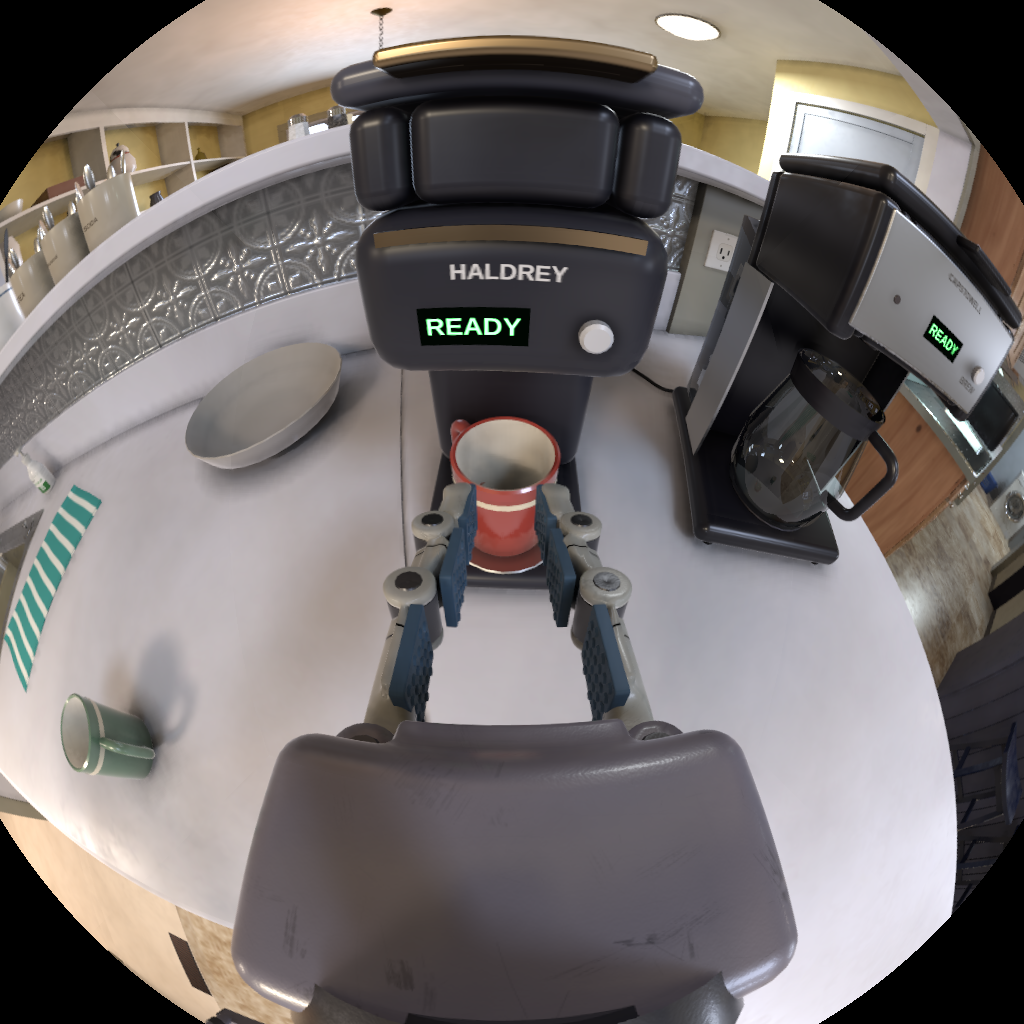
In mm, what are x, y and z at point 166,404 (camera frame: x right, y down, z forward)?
(-727, -226, 483)

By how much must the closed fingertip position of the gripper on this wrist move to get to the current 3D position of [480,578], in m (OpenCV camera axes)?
(-0.025, 0.050, 0.162)

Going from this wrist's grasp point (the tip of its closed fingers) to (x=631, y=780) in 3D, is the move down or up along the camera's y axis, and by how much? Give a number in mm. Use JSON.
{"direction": "down", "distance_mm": 30}

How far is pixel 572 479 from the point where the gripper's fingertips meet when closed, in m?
0.238

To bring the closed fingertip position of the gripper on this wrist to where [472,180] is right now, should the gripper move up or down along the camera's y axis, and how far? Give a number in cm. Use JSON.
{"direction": "up", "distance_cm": 12.4}

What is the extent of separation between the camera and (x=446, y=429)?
32.7 cm

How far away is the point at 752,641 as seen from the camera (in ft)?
0.943

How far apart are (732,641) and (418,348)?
1.163 feet

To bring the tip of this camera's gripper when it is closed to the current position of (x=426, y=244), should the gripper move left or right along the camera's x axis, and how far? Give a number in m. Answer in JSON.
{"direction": "left", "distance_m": 0.029}

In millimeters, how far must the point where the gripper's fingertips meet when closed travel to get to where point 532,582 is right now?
172

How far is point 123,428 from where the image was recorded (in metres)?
0.464

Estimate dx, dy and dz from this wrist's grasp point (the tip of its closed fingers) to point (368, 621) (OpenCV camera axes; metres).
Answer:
(-0.127, 0.092, 0.157)

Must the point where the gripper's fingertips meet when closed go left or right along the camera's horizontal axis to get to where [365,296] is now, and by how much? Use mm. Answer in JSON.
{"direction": "left", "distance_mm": 60}

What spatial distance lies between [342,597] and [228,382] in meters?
0.459

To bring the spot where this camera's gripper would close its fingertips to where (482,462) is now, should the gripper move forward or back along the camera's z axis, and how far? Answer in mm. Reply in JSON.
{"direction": "forward", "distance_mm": 169}

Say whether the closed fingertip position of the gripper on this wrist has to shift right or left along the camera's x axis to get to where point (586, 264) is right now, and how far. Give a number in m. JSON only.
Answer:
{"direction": "right", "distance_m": 0.030}

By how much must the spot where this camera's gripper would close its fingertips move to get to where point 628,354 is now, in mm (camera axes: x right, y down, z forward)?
(53, -76, 3)

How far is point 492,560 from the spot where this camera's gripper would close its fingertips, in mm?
170

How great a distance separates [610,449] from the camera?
0.430m

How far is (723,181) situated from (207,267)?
797 mm
